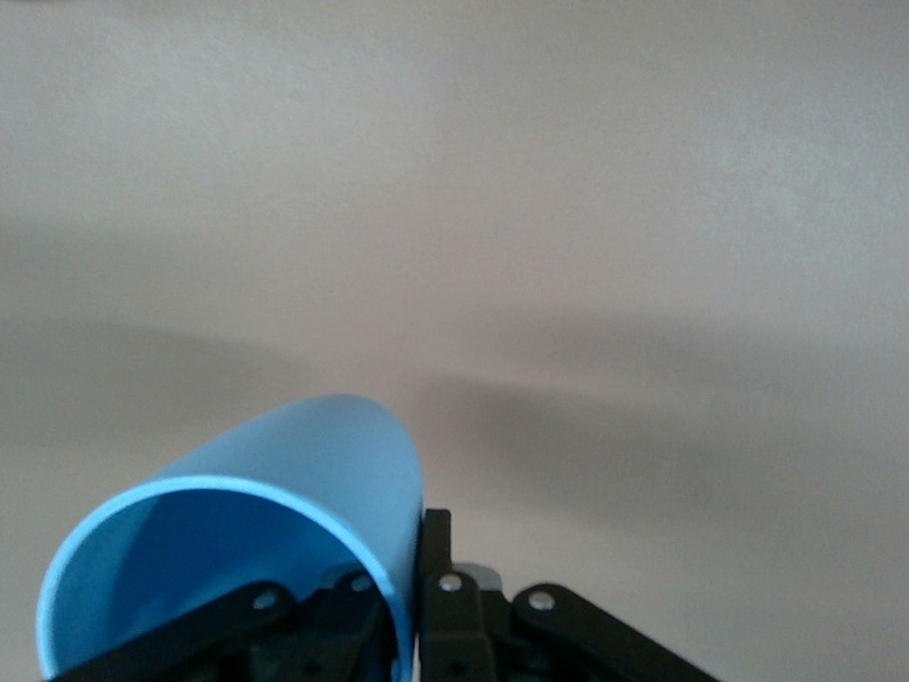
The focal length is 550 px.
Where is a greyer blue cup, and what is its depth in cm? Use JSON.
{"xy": [307, 490], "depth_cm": 10.9}
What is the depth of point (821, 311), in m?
0.324
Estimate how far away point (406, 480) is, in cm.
15.6
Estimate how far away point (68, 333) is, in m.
0.339
